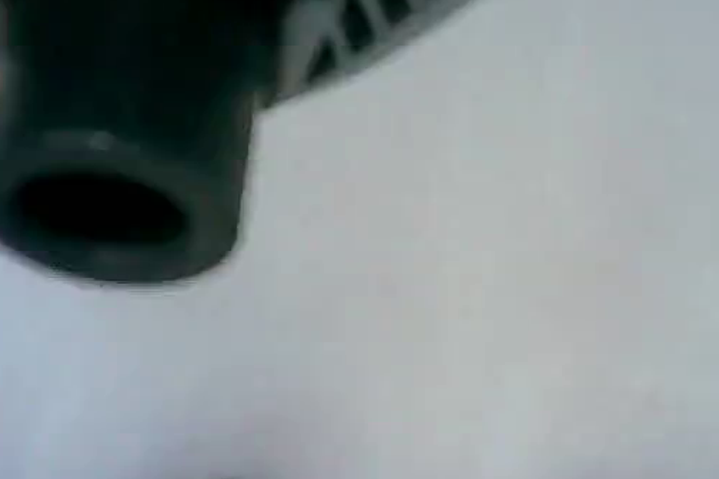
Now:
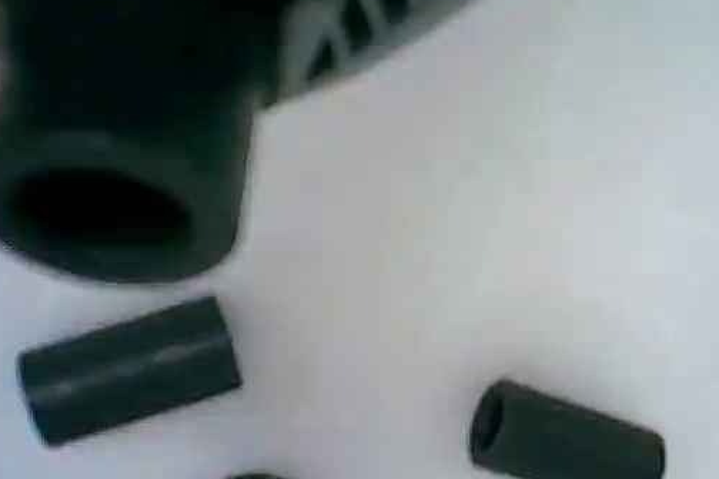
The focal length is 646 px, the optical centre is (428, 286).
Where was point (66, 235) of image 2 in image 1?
on the gripper
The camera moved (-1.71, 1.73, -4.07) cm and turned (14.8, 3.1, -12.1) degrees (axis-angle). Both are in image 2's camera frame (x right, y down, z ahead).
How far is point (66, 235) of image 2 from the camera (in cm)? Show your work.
In image 1: it moves with the camera, so can't triangulate
Depth ≈ 6.5 cm
